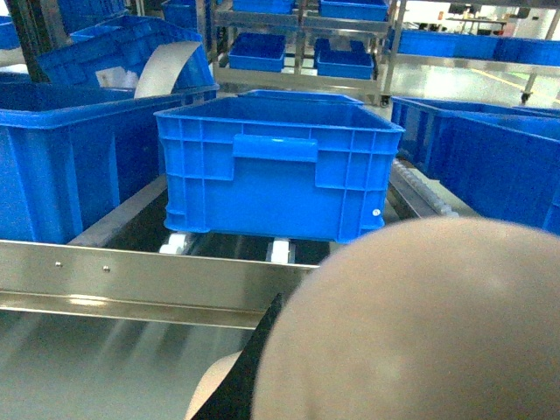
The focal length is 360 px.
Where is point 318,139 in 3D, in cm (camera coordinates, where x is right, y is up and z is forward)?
(3.7, 10.0, 44.5)

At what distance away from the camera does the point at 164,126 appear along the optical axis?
1.488 feet

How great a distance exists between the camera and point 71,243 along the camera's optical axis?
0.43m

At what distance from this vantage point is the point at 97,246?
1.411ft

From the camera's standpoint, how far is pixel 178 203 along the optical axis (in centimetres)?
49.5

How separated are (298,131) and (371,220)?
15.7cm

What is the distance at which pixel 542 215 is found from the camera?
1.672ft

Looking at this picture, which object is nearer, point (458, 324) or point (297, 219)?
point (458, 324)

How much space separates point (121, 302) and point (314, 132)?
326mm

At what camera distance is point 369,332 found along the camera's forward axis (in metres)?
0.06

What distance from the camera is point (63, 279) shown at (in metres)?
0.43

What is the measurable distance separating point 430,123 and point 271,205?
605 millimetres

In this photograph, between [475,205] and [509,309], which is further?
[475,205]

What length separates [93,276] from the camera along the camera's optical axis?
43.1cm

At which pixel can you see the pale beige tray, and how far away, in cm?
(419, 324), 6.1 cm

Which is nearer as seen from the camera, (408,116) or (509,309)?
(509,309)

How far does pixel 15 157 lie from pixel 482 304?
1.541 ft

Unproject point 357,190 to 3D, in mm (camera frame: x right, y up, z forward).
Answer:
(91, 37, 466)
